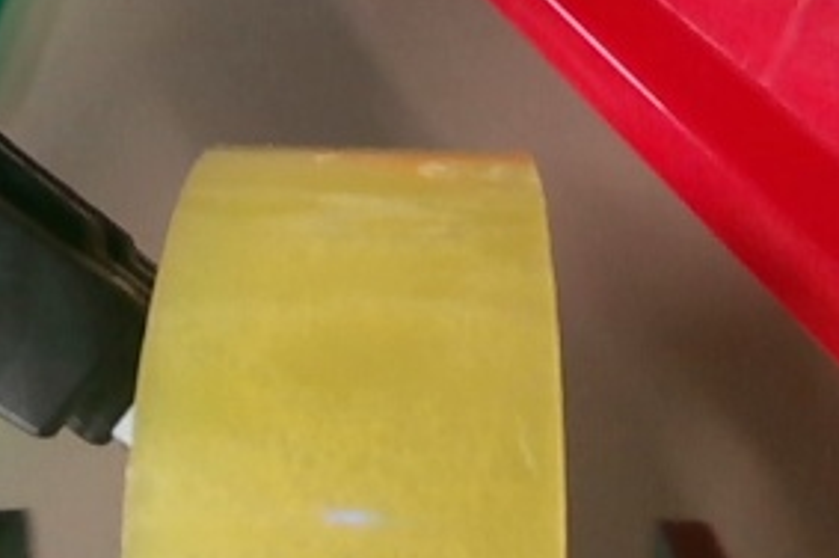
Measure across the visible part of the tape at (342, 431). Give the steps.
Actual size: about 5.0 cm
Edge pixels: (128, 497), (561, 497)
Apparent size = 561 - 128 = 433 px
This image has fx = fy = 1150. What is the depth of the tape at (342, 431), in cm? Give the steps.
Depth = focal length * actual size / apparent size = 1150 * 5.0 / 433 = 13.3 cm
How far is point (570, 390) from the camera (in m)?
0.306
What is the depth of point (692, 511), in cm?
27.2
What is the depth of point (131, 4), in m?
0.553
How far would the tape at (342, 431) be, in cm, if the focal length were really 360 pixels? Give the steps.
Depth = focal length * actual size / apparent size = 360 * 5.0 / 433 = 4.2 cm
